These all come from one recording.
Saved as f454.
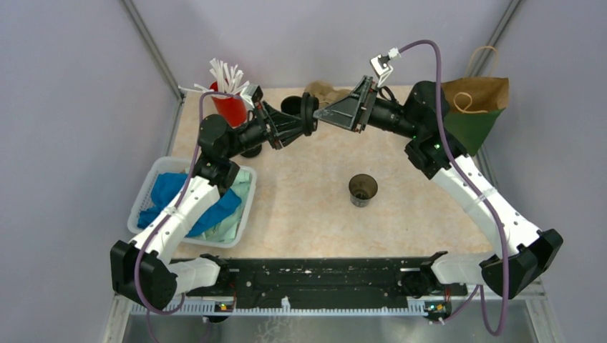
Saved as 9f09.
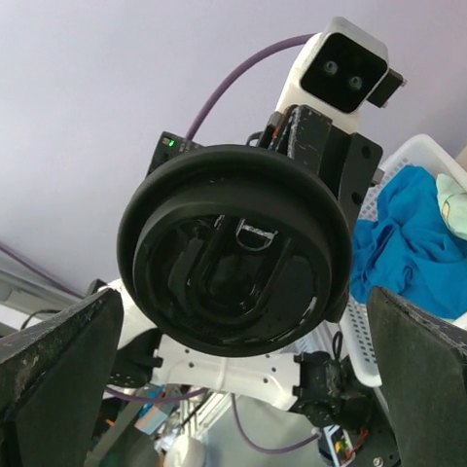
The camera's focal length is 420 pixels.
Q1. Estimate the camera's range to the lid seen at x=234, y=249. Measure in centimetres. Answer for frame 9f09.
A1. Approximately 13.9 cm.

